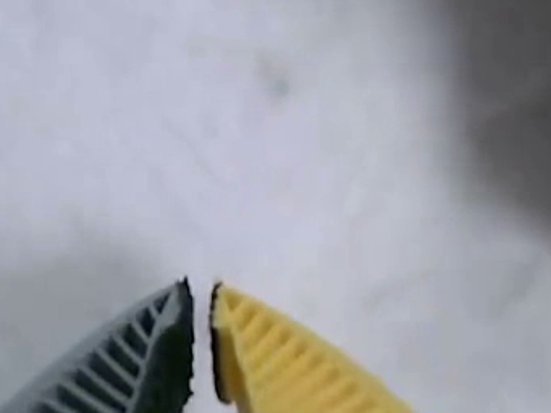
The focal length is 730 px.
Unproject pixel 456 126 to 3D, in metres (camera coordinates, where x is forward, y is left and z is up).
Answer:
(0.162, -0.040, 0.018)

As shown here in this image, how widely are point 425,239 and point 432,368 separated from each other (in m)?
0.026

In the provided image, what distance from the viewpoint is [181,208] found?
0.153m

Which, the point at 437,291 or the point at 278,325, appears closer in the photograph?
the point at 278,325

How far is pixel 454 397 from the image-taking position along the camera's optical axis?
152mm

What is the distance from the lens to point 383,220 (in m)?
0.157

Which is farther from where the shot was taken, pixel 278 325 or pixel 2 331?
pixel 2 331

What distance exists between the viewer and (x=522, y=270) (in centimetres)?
15.8

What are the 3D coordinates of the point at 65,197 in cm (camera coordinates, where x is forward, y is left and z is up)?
(15.1, 4.4, 0.2)

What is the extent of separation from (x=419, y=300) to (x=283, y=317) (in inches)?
1.81

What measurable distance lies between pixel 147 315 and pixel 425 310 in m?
0.063

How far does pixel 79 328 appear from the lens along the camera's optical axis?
0.147 metres

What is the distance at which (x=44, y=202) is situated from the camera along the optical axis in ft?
0.495

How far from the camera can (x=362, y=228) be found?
156 mm

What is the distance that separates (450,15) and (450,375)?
3.10 inches

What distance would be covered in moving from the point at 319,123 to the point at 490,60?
0.042 meters

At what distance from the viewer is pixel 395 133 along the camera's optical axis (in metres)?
0.160

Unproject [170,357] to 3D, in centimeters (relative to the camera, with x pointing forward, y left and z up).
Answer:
(11.5, 1.7, -2.4)

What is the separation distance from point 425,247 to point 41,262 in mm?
80

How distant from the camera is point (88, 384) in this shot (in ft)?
0.338

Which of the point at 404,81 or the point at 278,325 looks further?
the point at 404,81
